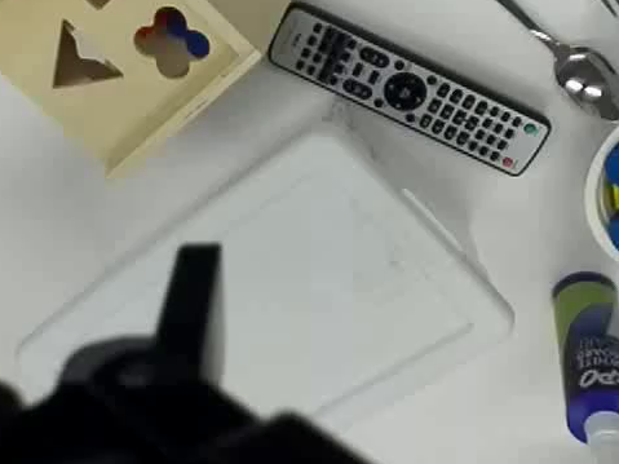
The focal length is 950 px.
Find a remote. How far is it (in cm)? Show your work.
Pixel: (414, 92)
Edge pixels: (395, 121), (424, 58)
Size in the image = √((424 − 395)² + (121 − 58)²) = 69 px
Actual size ≈ 5.1 cm
Depth = focal length × actual size ÷ size in the image = 950 × 5.1 ÷ 69 = 70.2 cm
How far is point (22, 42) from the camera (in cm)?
56.8
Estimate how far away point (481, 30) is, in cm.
65.9
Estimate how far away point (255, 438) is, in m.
0.096
